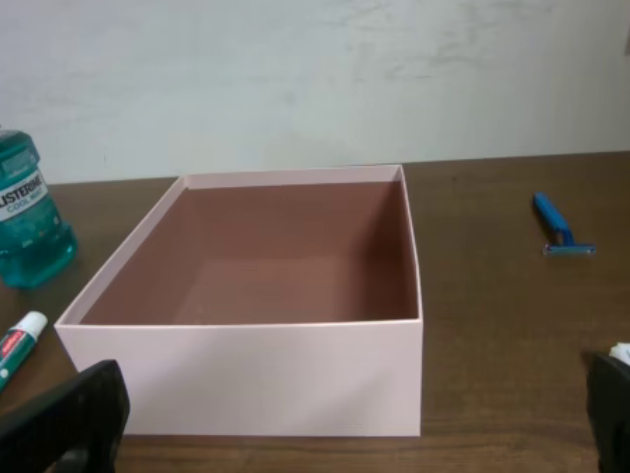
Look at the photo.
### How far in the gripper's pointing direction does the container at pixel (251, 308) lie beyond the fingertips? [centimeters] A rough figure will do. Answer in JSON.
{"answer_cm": 24}

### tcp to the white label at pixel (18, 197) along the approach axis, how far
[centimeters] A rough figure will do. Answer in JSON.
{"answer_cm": 30}

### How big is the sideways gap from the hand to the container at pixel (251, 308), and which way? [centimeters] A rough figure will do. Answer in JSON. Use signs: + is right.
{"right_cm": -8}

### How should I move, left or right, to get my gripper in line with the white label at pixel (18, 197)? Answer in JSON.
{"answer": "left"}

